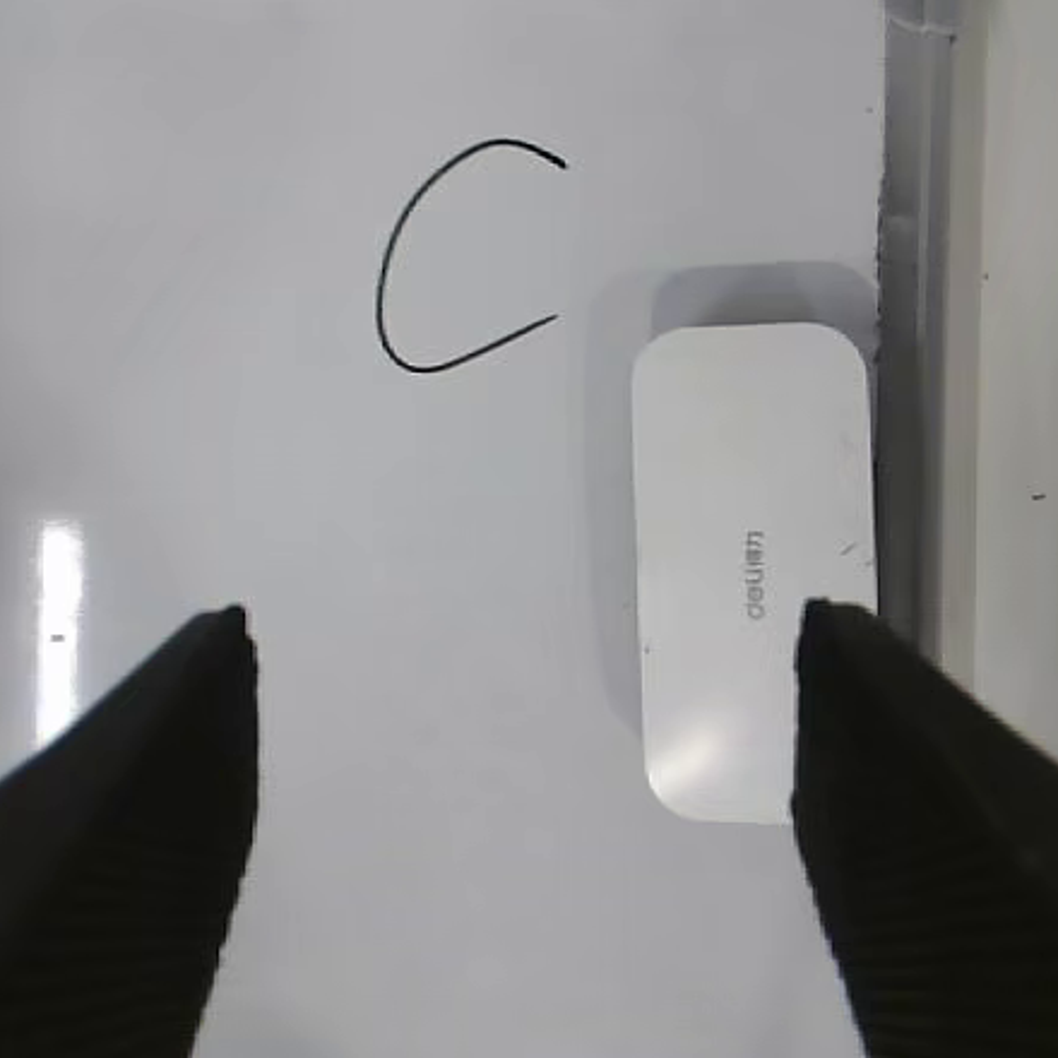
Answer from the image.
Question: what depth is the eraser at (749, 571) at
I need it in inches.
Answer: 13.0 inches

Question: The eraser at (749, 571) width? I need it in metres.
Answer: 0.065 metres

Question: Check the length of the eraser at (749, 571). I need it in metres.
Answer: 0.139 metres

